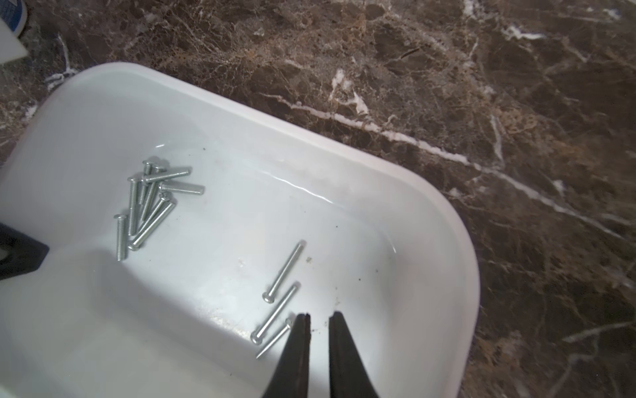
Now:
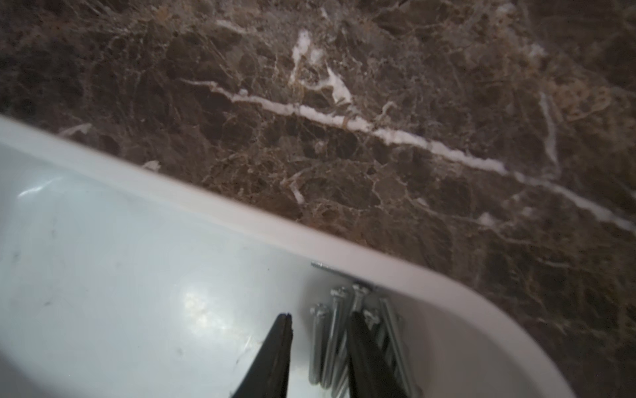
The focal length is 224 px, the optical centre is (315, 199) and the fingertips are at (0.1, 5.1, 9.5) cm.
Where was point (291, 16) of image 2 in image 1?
[332, 60]
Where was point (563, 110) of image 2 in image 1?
[505, 127]
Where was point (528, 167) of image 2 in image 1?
[483, 161]
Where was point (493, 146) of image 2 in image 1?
[460, 146]
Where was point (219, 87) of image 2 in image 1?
[283, 99]
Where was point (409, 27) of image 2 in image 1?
[407, 71]
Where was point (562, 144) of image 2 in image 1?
[505, 147]
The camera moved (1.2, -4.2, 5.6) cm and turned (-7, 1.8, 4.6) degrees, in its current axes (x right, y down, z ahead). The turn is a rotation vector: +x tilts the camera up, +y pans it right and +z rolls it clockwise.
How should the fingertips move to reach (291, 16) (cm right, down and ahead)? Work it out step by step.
Same point in image 1: (332, 60)
Lens distortion: small
Corrected for the turn = (332, 60) rotated by (7, -1.8, -4.6) degrees = (313, 18)
Shift in x = 313 - 291 = 22 px
Pixels from centre = 313 - 315 = -2 px
Depth = (focal length × move right - pixels from centre × move ahead) / shift = (224 × 1.2 - (-2) × 5.6) / 22 = (268.8 - (-11.2)) / 22 = 280 / 22 = 12.7 cm
Right of the camera ≈ -1.4 cm
Down from the camera ≈ -9.7 cm
Offset = (right, down, depth) - fingertips = (-1.4, -9.7, 12.7) - (0.1, 5.1, 9.5) = (-1.5, -14.8, 3.2) cm
Would closing now pinch that exact spot? no
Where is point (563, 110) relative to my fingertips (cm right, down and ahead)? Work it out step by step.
Same point in image 1: (505, 127)
Lens distortion: small
Corrected for the turn = (505, 127) rotated by (7, -1.8, -4.6) degrees = (495, 82)
Shift in x = 495 - 563 = -68 px
Pixels from centre = 495 - 315 = 180 px
Depth = (focal length × move right - pixels from centre × move ahead) / shift = (224 × 1.2 - 180 × 5.6) / (-68) = (268.8 - 1008) / (-68) = -739.2 / (-68) = 10.9 cm
Right of the camera ≈ 12.1 cm
Down from the camera ≈ -4.1 cm
Offset = (right, down, depth) - fingertips = (12.1, -4.1, 10.9) - (0.1, 5.1, 9.5) = (12.0, -9.2, 1.4) cm
Would closing now pinch that exact spot? no
